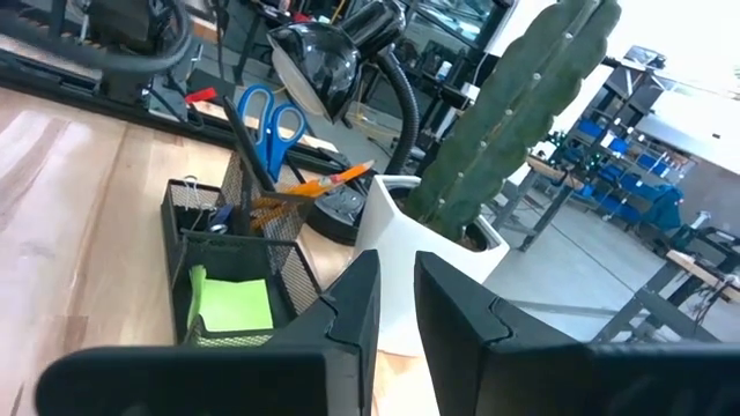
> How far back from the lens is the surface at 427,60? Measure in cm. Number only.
514.3
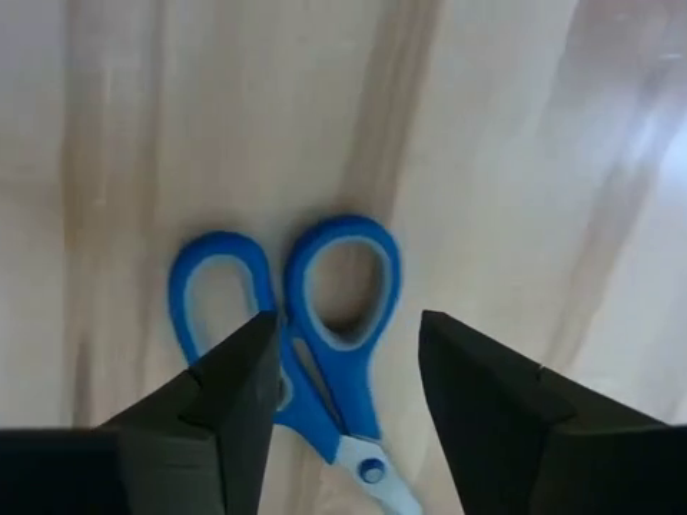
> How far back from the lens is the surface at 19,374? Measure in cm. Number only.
13.8
